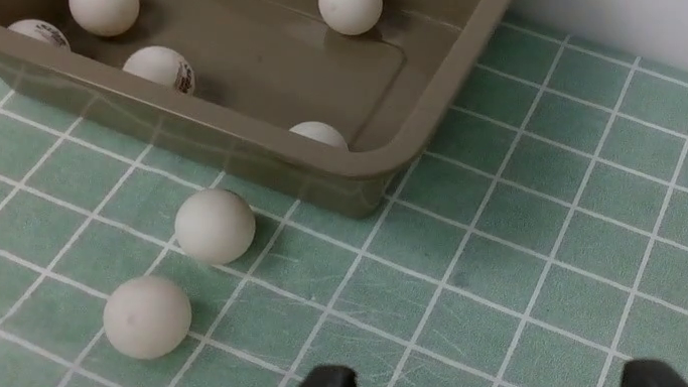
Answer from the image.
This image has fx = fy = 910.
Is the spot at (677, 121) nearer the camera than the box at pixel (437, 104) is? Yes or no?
No.
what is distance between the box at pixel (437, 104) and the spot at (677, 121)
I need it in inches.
Just about 7.5 inches.
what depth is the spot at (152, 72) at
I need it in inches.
Looks like 20.9 inches.
